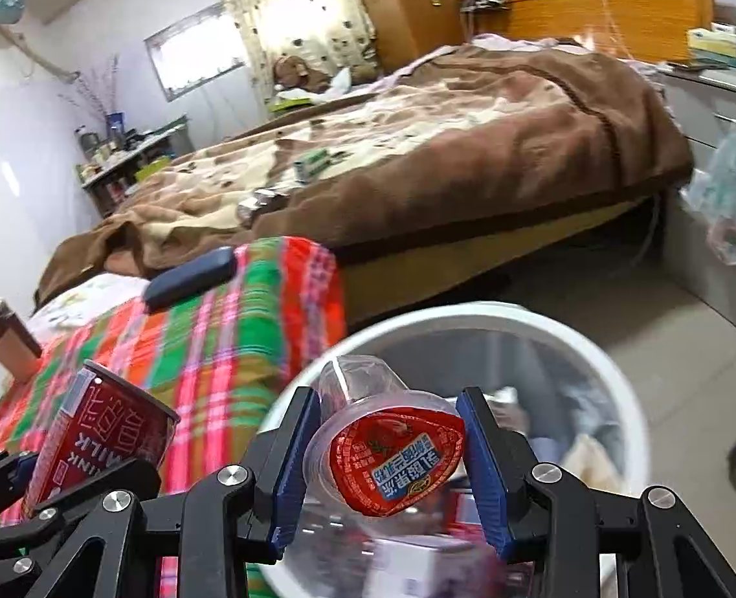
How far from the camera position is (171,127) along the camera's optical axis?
230.0 cm

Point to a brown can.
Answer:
(5, 334)

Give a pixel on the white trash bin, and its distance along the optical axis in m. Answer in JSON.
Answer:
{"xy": [639, 422], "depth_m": 0.170}

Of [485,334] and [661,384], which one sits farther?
[661,384]

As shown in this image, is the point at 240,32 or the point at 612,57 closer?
the point at 612,57

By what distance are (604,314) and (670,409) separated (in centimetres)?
30.8

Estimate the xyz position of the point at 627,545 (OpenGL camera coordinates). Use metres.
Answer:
(0.054, -0.052, -0.058)

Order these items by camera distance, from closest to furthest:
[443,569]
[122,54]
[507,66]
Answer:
[443,569], [507,66], [122,54]

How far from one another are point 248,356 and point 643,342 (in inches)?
32.77

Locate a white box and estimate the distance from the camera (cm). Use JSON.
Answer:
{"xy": [426, 590], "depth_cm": 15.1}

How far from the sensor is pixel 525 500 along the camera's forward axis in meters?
0.069

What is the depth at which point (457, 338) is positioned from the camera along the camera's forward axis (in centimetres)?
29.2

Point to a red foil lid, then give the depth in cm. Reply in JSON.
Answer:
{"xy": [393, 461], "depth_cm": 9.7}

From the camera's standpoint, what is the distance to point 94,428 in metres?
0.114

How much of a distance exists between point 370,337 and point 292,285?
22.5cm

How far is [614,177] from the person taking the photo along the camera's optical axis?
67.9 centimetres

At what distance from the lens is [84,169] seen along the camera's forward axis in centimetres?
200.3

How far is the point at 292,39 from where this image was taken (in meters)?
2.235

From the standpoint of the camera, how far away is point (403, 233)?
690 mm

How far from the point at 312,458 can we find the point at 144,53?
9.880 feet

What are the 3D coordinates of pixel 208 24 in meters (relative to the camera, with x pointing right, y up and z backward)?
(-1.104, 1.857, -2.074)
